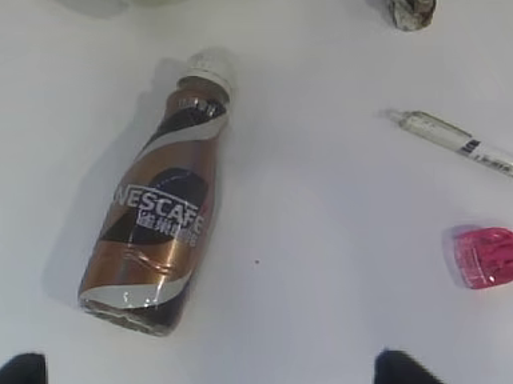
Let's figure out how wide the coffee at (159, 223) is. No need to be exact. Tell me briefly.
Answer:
To grasp the coffee at (159, 223), the gripper must open about 5 cm.
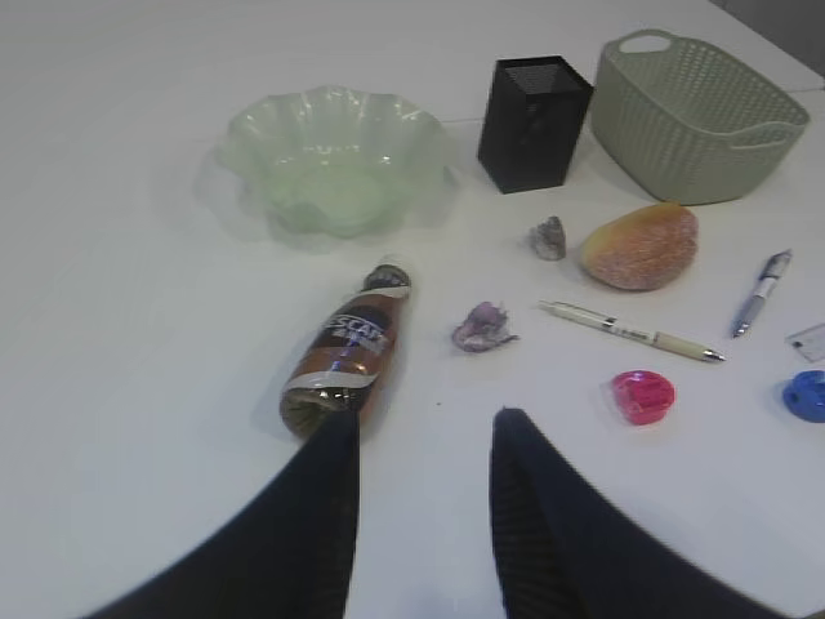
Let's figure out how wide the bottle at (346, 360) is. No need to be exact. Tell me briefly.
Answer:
To grasp the bottle at (346, 360), the gripper must open about 5 cm.
